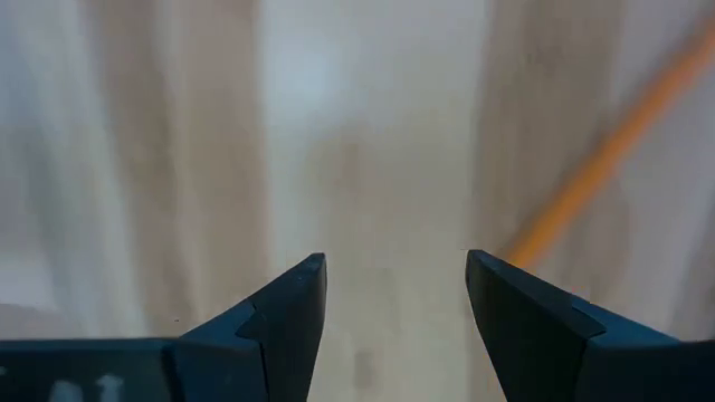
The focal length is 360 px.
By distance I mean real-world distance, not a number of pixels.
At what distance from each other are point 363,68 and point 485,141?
0.056m

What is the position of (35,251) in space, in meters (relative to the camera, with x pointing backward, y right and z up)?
(-0.191, -0.173, -0.025)

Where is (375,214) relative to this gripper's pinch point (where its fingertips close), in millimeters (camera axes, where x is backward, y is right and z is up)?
(-48, -4, 15)

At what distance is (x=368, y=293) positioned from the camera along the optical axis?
0.554 feet

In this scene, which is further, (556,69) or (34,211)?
(34,211)

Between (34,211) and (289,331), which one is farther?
(34,211)

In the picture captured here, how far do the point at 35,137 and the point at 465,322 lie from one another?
0.222 m

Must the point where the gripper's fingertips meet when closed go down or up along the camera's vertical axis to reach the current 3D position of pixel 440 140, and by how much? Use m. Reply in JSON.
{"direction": "up", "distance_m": 0.045}

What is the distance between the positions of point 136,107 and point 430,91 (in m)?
0.129

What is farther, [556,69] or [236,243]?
[236,243]

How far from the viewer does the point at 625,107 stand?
0.133 meters

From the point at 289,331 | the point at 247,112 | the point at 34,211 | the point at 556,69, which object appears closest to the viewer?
the point at 289,331

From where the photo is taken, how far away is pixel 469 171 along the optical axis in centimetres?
14.7

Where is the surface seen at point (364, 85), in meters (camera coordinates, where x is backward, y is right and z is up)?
(-0.144, 0.002, 0.048)

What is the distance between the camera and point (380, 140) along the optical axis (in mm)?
149

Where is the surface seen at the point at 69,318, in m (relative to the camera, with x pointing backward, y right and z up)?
(-0.199, -0.162, -0.064)

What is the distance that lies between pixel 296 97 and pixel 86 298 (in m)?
0.161

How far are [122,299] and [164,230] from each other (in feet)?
0.169

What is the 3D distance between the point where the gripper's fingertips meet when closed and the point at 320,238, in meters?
0.063

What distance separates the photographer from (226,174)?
0.535ft

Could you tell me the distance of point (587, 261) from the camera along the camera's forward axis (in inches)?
5.91

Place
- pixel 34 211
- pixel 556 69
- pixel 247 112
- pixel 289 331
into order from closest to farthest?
pixel 289 331, pixel 556 69, pixel 247 112, pixel 34 211

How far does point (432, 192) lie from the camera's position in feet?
0.498

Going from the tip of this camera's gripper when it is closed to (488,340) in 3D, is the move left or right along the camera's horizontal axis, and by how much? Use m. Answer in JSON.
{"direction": "right", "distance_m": 0.022}

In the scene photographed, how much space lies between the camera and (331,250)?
16.6 cm

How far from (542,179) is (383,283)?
8.1 cm

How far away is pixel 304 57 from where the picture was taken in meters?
0.145
